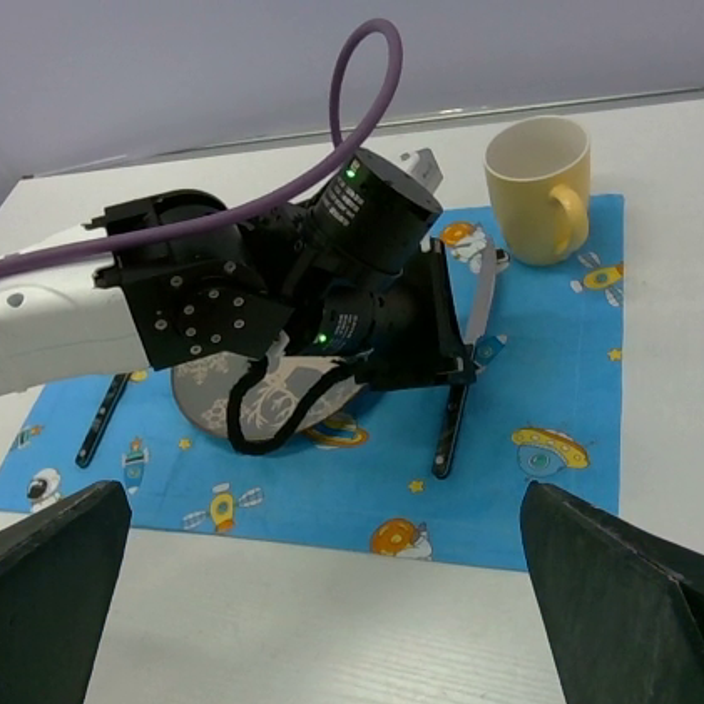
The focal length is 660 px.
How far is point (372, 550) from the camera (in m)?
0.466
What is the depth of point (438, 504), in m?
0.470
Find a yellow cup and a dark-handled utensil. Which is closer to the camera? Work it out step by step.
Yellow cup: at (539, 184), depth ≈ 48.5 cm
Dark-handled utensil: at (102, 418), depth ≈ 62.6 cm
Compare the depths: 48.5 < 62.6
Closer: yellow cup
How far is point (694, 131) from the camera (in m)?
0.602
